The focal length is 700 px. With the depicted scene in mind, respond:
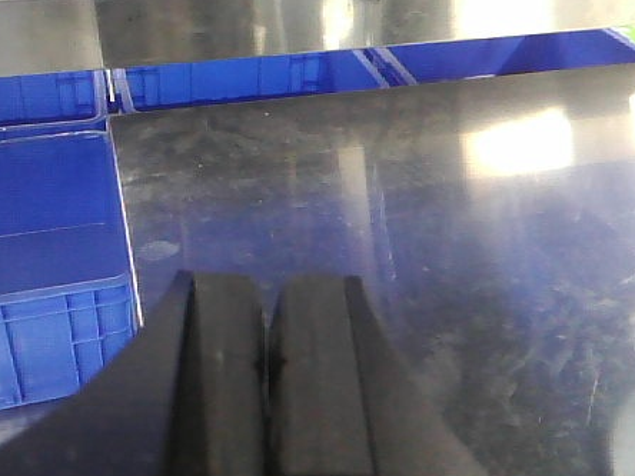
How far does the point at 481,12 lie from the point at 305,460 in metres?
0.546

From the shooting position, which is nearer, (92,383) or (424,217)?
(92,383)

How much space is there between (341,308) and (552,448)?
273 millimetres

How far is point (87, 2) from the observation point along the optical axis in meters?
0.436

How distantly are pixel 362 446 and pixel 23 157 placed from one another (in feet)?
3.252

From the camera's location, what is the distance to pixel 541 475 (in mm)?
337

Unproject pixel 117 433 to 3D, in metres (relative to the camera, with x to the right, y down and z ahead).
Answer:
(-0.021, 0.021, 0.075)

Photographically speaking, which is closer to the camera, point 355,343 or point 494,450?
point 355,343

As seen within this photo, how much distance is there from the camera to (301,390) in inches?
3.59

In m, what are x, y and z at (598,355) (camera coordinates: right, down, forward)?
(0.145, 0.060, 0.395)

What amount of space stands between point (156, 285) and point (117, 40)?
6.87 inches

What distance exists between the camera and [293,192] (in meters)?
0.481

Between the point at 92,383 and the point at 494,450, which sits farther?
the point at 494,450

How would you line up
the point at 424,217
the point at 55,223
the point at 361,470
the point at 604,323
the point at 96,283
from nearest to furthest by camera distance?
the point at 361,470, the point at 604,323, the point at 424,217, the point at 96,283, the point at 55,223

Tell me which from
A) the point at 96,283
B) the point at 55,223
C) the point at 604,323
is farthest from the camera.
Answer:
the point at 55,223

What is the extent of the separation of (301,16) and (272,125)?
8.5 cm

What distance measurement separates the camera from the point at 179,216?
0.454m

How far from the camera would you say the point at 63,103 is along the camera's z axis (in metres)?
1.036

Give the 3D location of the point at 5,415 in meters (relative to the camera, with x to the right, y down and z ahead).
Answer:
(-0.366, 0.208, 0.827)

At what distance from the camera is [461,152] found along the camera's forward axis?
540mm

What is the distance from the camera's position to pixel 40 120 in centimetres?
103.4

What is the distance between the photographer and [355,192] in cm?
48.7

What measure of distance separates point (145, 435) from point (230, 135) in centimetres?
46.2
